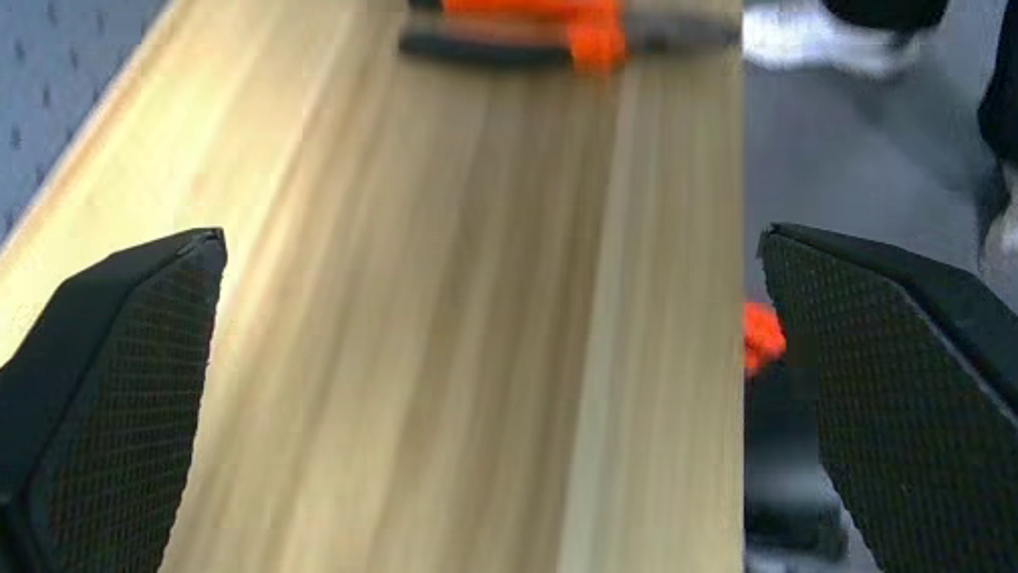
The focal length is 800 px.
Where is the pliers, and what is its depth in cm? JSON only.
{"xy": [504, 23], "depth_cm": 38.4}
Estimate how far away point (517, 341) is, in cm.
30.6
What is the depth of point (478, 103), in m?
0.379
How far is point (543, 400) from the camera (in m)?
0.292
